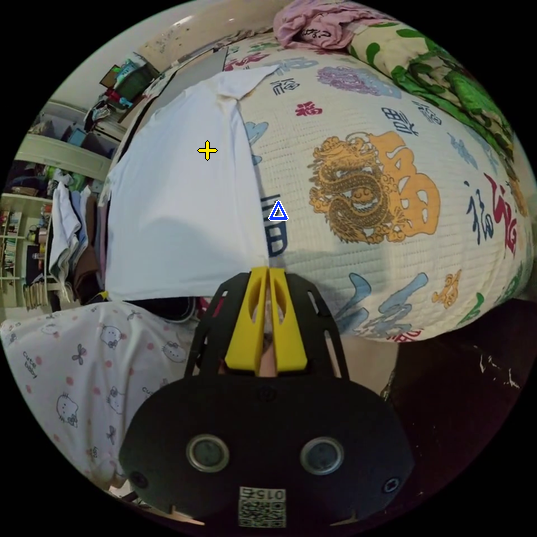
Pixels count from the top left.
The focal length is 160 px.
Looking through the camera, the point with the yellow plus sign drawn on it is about 28.4 centimetres away.
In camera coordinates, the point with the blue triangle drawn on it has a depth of 26.2 centimetres.
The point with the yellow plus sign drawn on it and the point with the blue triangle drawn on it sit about 24.2 centimetres from each other.
